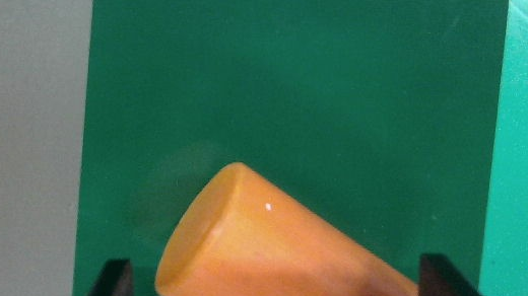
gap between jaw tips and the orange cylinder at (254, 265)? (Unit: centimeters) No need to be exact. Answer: 3
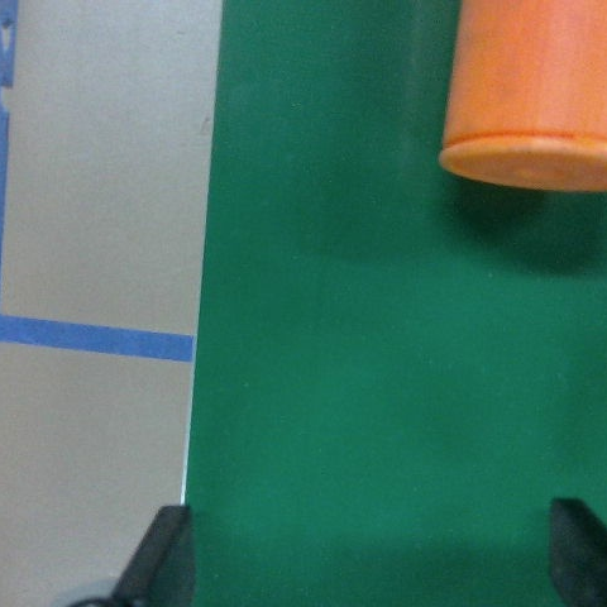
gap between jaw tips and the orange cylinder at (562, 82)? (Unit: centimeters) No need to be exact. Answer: 12
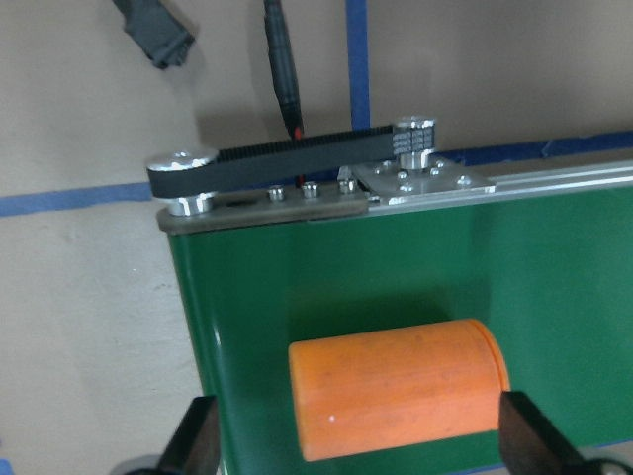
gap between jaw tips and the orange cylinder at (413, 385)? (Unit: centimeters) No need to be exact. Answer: 3
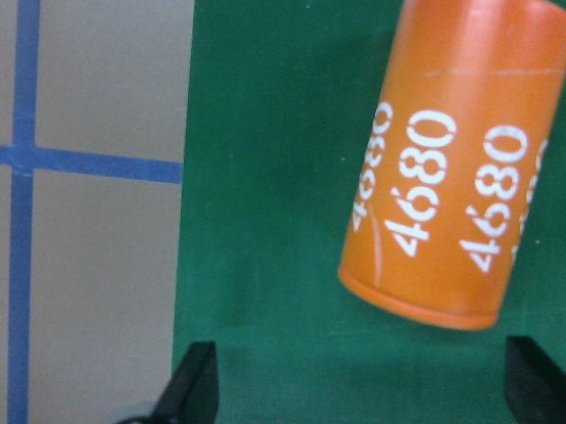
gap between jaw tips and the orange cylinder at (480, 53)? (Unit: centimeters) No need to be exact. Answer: 10
